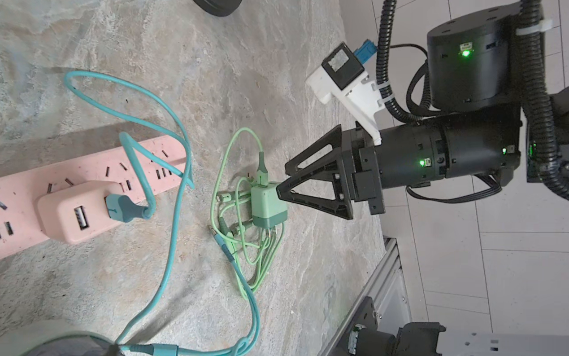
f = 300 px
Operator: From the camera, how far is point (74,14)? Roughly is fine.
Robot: about 217 millimeters
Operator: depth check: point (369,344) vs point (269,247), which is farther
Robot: point (369,344)
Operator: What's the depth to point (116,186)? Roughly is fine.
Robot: about 164 millimeters
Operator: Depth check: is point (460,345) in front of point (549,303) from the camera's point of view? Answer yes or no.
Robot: yes
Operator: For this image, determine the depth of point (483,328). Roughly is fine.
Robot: about 790 millimeters
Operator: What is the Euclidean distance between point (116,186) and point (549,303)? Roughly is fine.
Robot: about 859 millimeters
